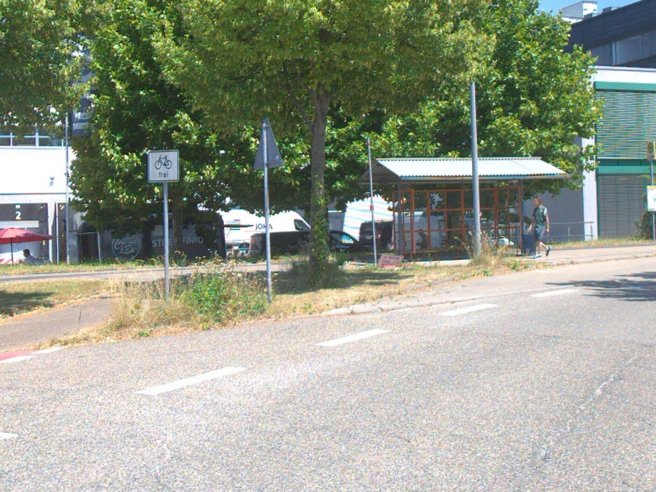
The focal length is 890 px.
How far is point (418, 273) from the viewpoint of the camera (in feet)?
64.1

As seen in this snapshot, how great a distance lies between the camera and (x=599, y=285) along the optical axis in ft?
56.1

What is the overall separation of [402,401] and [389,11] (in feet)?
28.0

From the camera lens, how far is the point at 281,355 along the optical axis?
31.8 ft

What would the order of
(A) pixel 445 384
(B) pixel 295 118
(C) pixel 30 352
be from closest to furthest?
1. (A) pixel 445 384
2. (C) pixel 30 352
3. (B) pixel 295 118

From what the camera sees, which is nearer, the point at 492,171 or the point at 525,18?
the point at 492,171

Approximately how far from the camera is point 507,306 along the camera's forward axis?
13745 millimetres

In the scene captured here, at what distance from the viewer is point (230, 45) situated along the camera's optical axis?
596 inches

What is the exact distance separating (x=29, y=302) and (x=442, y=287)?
25.3 feet

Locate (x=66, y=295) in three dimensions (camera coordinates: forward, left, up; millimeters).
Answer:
(17301, 5128, -927)

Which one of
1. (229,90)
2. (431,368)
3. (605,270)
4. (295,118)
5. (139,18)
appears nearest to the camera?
(431,368)

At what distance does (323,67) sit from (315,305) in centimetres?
506

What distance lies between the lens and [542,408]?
23.6ft

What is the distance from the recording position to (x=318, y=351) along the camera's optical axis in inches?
391

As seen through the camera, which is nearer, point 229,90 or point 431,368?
point 431,368

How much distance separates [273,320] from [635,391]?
5.78 meters

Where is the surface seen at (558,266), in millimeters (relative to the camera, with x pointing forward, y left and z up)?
(22259, -5616, -474)

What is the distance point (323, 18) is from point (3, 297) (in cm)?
855

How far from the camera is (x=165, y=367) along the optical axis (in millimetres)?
9133

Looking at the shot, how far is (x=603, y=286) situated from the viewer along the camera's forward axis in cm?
1670

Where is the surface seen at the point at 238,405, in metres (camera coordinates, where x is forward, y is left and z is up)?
(7.12, 0.71, -1.21)

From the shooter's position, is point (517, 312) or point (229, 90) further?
point (229, 90)

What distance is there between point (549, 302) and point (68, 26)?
9.25 metres
